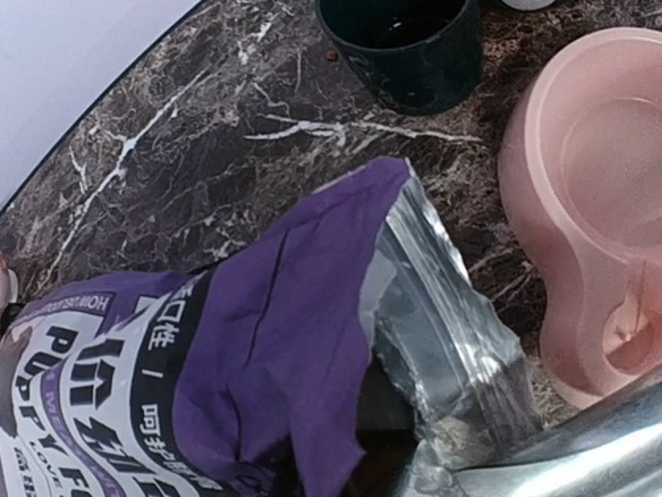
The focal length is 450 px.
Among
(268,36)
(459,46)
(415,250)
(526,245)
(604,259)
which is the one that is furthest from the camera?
(268,36)

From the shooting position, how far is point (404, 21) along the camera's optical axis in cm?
27.2

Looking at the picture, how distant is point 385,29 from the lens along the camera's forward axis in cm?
27.4

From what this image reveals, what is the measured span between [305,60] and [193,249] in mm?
167

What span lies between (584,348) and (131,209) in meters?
0.349

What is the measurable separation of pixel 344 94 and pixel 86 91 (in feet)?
1.012

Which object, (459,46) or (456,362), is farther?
(459,46)

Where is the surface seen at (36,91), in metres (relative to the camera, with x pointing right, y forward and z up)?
(-0.310, 0.388, 0.164)

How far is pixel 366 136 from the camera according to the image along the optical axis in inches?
11.54

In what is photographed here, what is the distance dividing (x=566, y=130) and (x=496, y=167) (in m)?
0.049

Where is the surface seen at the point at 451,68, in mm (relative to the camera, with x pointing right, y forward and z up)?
(65, 224, 95)

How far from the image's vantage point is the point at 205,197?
0.335 m

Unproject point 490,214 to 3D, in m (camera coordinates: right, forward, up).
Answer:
(0.094, 0.254, 0.019)

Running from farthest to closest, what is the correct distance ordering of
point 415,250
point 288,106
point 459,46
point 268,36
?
1. point 268,36
2. point 288,106
3. point 459,46
4. point 415,250

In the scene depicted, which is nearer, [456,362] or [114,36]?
[456,362]

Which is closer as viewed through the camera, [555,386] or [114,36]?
[555,386]

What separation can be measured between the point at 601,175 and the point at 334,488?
0.231 metres

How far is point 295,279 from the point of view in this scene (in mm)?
123

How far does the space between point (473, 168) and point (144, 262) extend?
0.259 metres

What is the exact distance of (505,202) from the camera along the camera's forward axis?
0.805ft

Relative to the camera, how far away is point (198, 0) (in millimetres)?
407

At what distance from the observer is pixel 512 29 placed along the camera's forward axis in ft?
0.874

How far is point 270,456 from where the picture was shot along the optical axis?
0.306 feet
